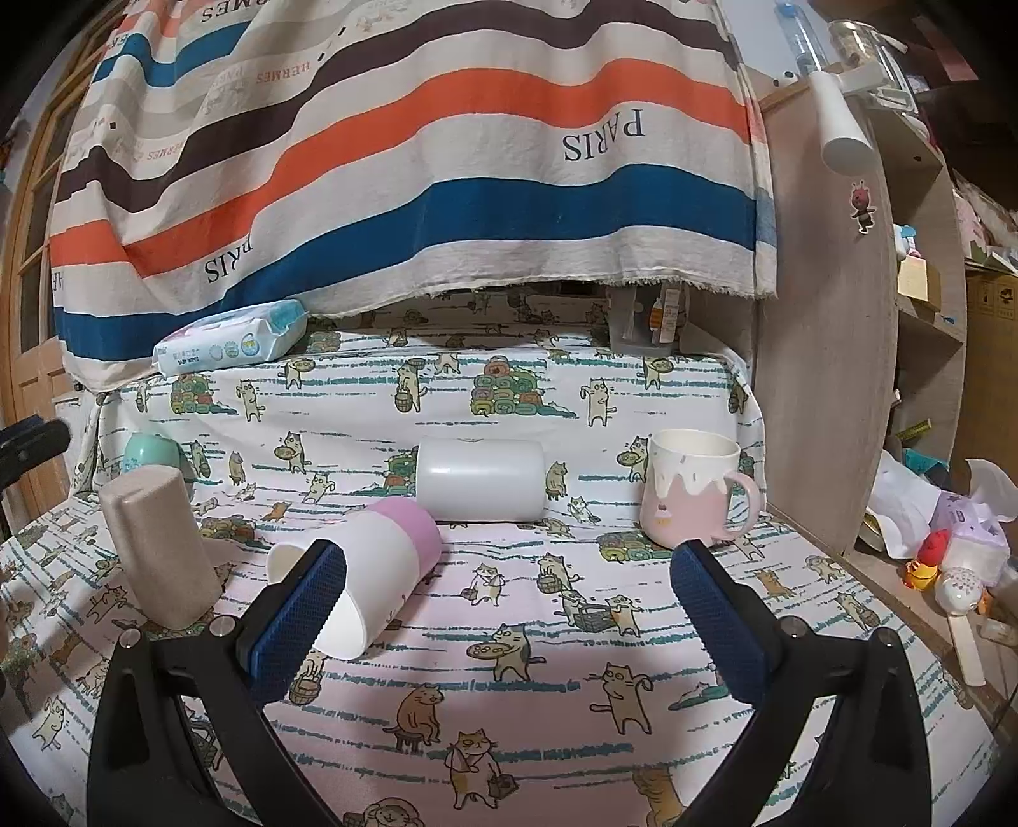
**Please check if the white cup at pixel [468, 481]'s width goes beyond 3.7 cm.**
yes

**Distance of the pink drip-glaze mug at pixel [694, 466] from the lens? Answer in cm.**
Depth: 28.6 cm.

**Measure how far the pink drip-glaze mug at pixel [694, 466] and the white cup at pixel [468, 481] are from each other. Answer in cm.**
Roughly 18.8 cm.

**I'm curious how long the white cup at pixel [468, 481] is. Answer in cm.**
Around 11.1 cm, longest side.

